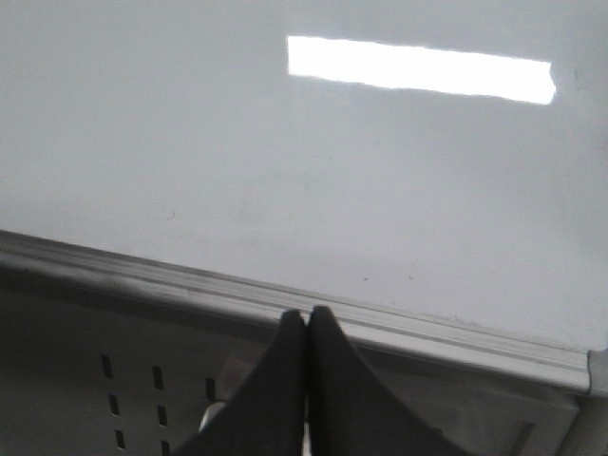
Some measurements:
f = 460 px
**Question:** How far off is point x=319, y=187 from point x=55, y=160 (centimetres)?
**Answer:** In the real scene, point x=55, y=160 and point x=319, y=187 are separated by 14.7 centimeters, point to point.

**Question:** Report the depth value at point x=15, y=208. I need it in centimetres.
**Answer:** Point x=15, y=208 sits 25.6 centimeters from the camera.

**Question:** the depth at point x=589, y=72 (centimetres)?
**Answer:** The camera is separated from point x=589, y=72 by 24.7 centimeters.

**Question:** What depth does the camera see point x=55, y=160 at (centimetres)?
**Answer:** The distance from the camera to point x=55, y=160 comes out to 25.9 centimeters.

**Question:** So how far away from us is point x=488, y=135 in this picture (centimetres)?
**Answer:** The distance from the camera to point x=488, y=135 comes out to 24.7 centimeters.

**Question:** If I'm looking through this camera, how far away is point x=319, y=187 (centimetres)?
**Answer:** Seen from the camera, point x=319, y=187 lies at a depth of 24.4 centimeters.

**Question:** Say the depth of point x=171, y=34. I need it in centimetres.
**Answer:** In camera coordinates, point x=171, y=34 has a depth of 26.7 centimeters.

**Question:** How far from the camera would you say point x=444, y=114 is (centimetres)?
**Answer:** The picture puts point x=444, y=114 at a depth of 24.9 centimeters.

